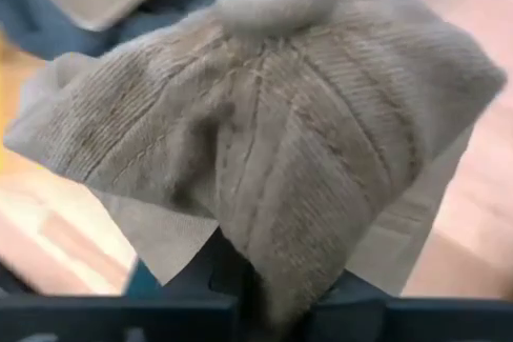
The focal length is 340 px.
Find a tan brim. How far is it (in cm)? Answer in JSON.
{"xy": [97, 4], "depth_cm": 37.3}
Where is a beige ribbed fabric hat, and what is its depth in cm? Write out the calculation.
Pixel: (260, 120)
Edge pixels: (166, 29), (378, 213)
Apparent size = sqrt((378 - 166)^2 + (213 - 29)^2) = 281 px
True size: about 6.3 cm
Depth = focal length * true size / apparent size = 340 * 6.3 / 281 = 7.6 cm
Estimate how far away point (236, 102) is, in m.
0.075
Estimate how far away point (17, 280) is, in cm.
43.0
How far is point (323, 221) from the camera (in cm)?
7.0
